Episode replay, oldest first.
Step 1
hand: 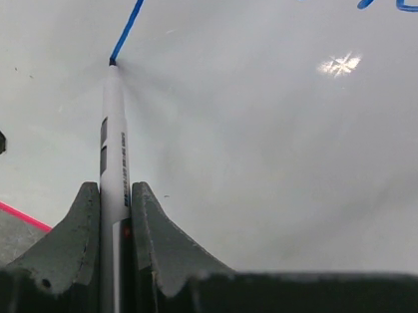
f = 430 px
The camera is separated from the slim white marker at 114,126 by 5.8 inches.
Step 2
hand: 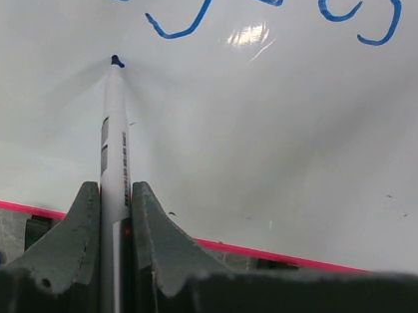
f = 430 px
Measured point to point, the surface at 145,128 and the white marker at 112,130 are 2.3 inches apart.
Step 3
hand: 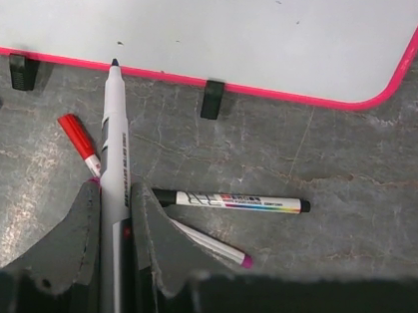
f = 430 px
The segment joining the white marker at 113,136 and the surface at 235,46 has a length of 6.7 inches.
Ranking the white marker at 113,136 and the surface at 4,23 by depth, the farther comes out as the surface at 4,23.
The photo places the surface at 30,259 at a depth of 2.9 inches.
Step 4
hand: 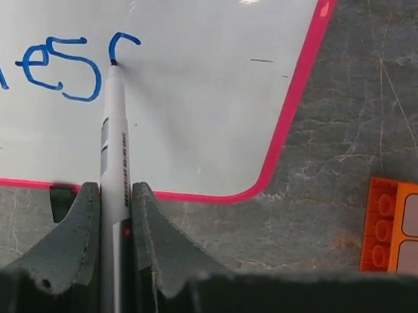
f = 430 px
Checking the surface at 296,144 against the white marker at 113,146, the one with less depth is the white marker at 113,146.
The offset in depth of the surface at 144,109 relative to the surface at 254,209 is -3.6 inches.
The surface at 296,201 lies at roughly 11.8 inches from the camera.
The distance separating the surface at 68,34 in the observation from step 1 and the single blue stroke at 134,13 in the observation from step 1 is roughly 1.4 inches.
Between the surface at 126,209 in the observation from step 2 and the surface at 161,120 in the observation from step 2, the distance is 4.0 inches.
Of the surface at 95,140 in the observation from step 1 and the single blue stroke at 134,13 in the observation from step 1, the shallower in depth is the single blue stroke at 134,13 in the observation from step 1.
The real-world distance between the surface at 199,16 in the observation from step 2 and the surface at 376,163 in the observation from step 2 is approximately 4.4 inches.
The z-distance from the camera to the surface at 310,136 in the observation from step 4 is 11.7 inches.
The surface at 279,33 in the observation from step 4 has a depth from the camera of 6.9 inches.
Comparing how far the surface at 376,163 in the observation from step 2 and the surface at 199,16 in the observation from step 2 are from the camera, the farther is the surface at 376,163 in the observation from step 2.
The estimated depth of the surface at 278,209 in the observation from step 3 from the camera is 13.5 inches.
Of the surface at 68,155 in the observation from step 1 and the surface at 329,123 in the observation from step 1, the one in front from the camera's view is the surface at 329,123 in the observation from step 1.
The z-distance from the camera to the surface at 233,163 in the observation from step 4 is 9.2 inches.
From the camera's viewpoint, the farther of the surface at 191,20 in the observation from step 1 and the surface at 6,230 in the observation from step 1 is the surface at 6,230 in the observation from step 1.
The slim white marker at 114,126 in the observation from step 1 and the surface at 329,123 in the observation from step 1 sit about 3.2 inches from each other.
